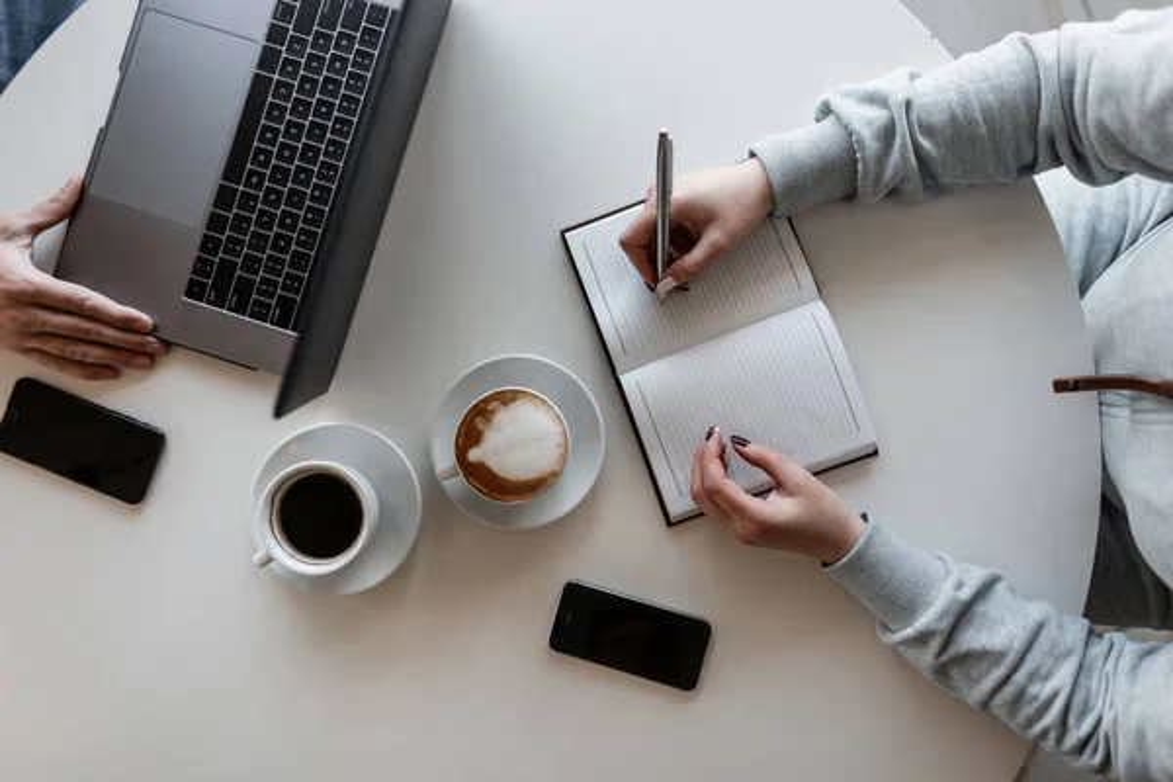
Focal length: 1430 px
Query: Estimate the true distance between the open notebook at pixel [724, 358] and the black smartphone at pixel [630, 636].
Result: approx. 9.6in
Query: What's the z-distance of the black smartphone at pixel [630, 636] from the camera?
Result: approx. 46.8in
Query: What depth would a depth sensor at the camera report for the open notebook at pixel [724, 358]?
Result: approx. 46.5in
